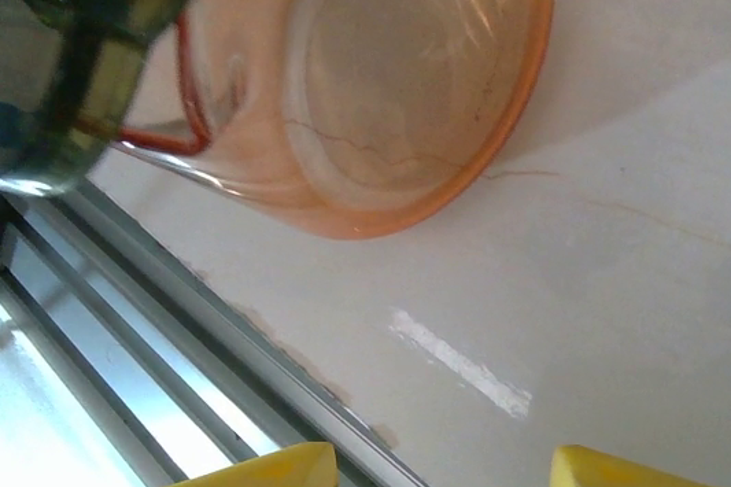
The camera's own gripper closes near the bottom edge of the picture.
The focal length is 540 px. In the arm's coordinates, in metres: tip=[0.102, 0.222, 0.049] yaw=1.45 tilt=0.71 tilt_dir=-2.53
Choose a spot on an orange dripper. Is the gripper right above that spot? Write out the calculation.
Orange dripper: at (398, 85)
Going straight down, the gripper lands at: (525, 425)
Error right in the image ≈ -0.036 m
Error up in the image ≈ 0.088 m
Image right, in the arm's axes = (cos(yaw), sin(yaw)) = (cos(1.45), sin(1.45)) = (0.121, 0.993)
Image up, in the arm's axes = (-sin(yaw), cos(yaw)) = (-0.993, 0.121)
Move = error right × image right + error up × image up = -0.036 × (0.121, 0.993) + 0.088 × (-0.993, 0.121) = (-0.092, -0.025) m
New position = tip + move = (0.102, 0.222) + (-0.092, -0.025) = (0.010, 0.197) m
Length of the move = √((-0.092)² + (-0.025)²) = 0.095 m
Lined up (within 0.02 m)? 0.095 ≥ 0.02, so no
